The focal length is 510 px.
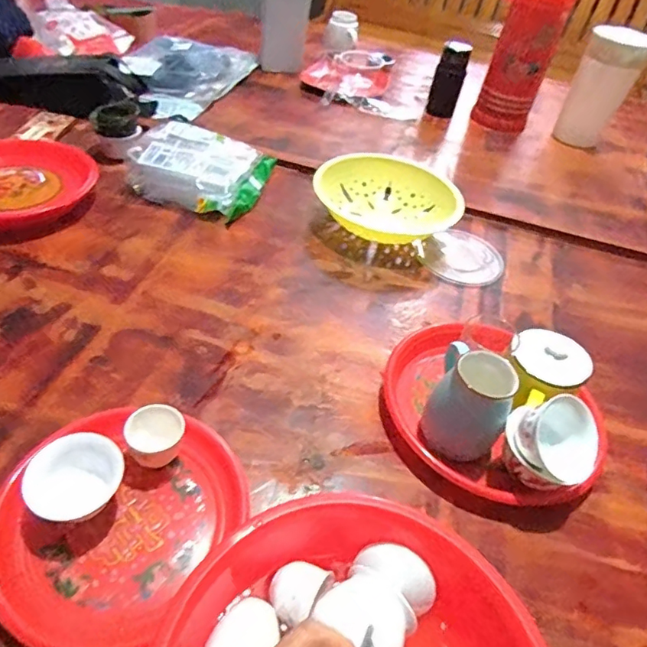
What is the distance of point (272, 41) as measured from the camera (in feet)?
4.234

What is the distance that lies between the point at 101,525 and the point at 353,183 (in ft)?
2.301

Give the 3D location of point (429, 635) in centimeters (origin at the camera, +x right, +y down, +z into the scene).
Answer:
(8.7, 25.7, 43.5)

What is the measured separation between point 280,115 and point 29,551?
996 mm

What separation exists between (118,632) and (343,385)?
1.132 ft

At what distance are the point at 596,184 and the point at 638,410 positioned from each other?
59.1cm

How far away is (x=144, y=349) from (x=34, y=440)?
0.163 meters

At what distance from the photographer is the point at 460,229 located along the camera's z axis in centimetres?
93.2

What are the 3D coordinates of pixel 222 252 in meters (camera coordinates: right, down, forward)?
(-0.160, -0.111, 0.795)

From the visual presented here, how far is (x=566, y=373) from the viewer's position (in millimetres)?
594

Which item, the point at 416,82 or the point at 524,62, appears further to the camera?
the point at 416,82

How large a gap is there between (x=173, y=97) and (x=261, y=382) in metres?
0.785

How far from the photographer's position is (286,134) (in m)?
1.108

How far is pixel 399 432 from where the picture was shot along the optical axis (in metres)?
0.591

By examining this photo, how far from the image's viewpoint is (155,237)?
0.797m

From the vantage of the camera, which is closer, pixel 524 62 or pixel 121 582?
pixel 121 582

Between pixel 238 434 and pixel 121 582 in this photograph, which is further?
pixel 238 434

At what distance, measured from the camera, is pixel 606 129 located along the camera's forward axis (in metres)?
1.320

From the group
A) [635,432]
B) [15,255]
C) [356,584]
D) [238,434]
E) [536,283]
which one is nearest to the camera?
[356,584]

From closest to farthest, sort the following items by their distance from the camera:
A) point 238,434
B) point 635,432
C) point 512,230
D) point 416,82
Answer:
point 238,434 → point 635,432 → point 512,230 → point 416,82

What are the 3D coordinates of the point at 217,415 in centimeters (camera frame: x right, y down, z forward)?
(-12.2, 10.6, 58.5)

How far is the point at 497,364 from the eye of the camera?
1.849 feet

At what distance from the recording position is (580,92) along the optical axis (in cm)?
118.4
